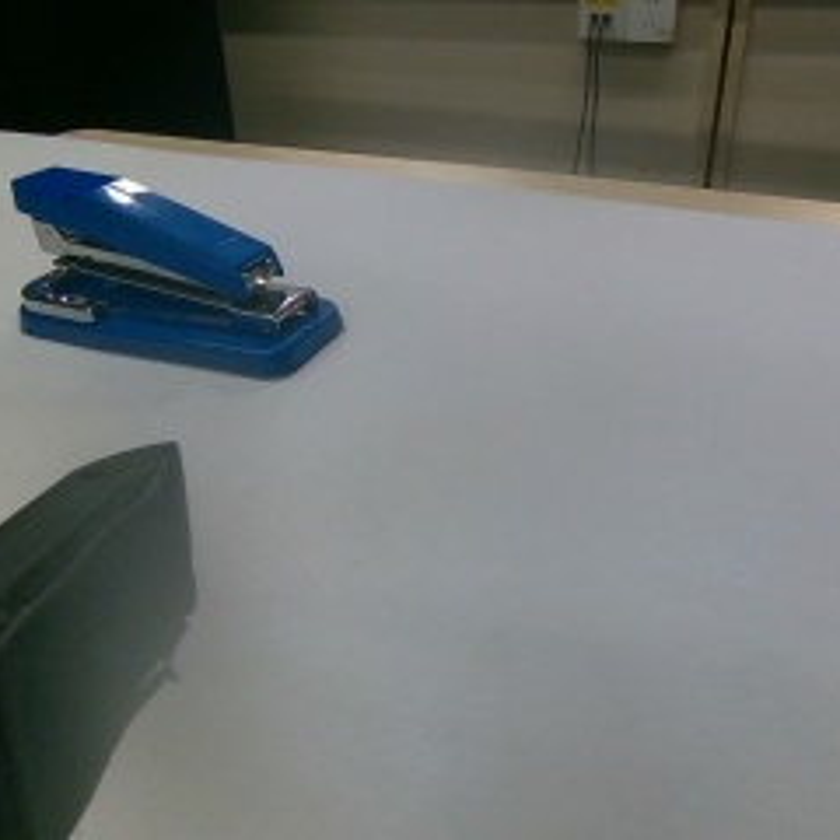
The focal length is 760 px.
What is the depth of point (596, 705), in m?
0.164
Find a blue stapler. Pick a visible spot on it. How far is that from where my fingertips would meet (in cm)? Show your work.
Where the fingertips would meet: at (538, 463), depth ≈ 11.2 cm
Blue stapler: at (155, 288), depth ≈ 29.2 cm
Forward = object depth − fingertip depth = 29.2 − 11.2 = 18.0 cm
Right of the fingertips ≈ -13.3 cm
Down from the fingertips ≈ -5.6 cm
Straight-line distance = √(forward² + right² + down²) = √(18.0² + (-13.3)² + (-5.6)²) = 23.1 cm
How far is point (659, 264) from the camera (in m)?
0.350
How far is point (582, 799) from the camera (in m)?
0.148
